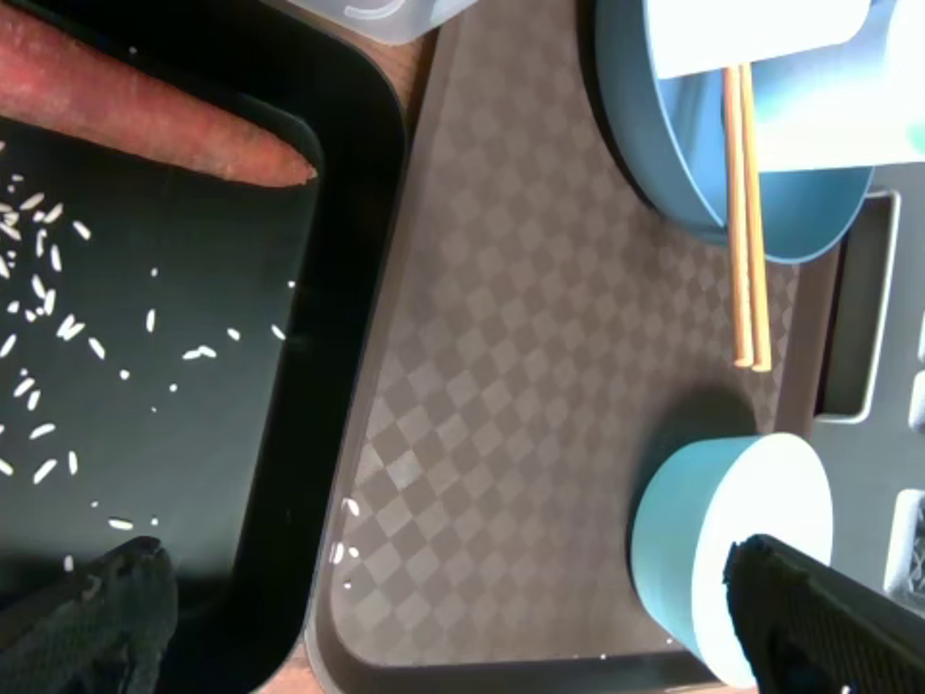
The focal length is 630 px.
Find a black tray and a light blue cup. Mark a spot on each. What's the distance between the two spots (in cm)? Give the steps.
Black tray: pixel (180, 463), depth ≈ 18.9 cm
Light blue cup: pixel (737, 488), depth ≈ 27.4 cm
Difference across the image ≈ 21.0 cm
Depth difference = 27.4 - 18.9 = 8.5 cm
Distance = sqrt(difference across the image^2 + depth difference^2) = sqrt(21.0^2 + 8.5^2) = 22.7 cm
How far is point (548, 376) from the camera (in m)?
0.272
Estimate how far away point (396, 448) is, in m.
0.231
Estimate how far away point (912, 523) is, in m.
0.349
